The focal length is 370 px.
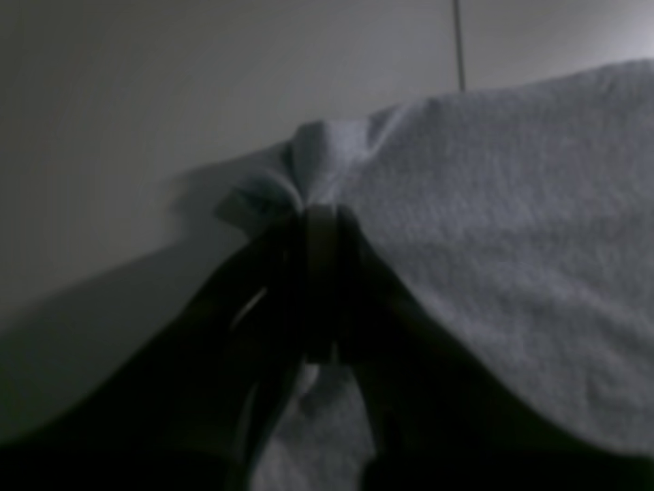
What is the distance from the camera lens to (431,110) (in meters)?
0.120

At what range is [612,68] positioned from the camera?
0.133 metres

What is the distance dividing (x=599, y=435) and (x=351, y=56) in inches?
6.23

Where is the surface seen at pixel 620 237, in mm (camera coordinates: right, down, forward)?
(106, -3, 136)

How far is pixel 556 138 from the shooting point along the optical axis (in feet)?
0.432

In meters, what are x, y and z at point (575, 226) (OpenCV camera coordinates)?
(0.087, -0.007, 0.133)

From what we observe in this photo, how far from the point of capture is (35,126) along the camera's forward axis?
0.096 m

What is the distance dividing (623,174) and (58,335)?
19.1 centimetres

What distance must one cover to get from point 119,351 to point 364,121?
0.324ft

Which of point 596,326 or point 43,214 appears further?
point 596,326

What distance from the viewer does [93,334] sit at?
10.0 cm

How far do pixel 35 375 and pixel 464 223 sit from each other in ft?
0.444

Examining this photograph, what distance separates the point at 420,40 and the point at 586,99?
64 mm

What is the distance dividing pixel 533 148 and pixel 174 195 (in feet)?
0.390

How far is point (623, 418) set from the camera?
5.43 inches

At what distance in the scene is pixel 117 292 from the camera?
3.98 inches

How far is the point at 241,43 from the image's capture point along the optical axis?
0.348 feet

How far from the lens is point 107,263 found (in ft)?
0.329

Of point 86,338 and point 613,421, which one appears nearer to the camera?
point 86,338

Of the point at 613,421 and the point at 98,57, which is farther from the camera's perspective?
the point at 613,421

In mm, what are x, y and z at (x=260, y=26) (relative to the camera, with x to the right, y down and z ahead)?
(-19, -63, 107)
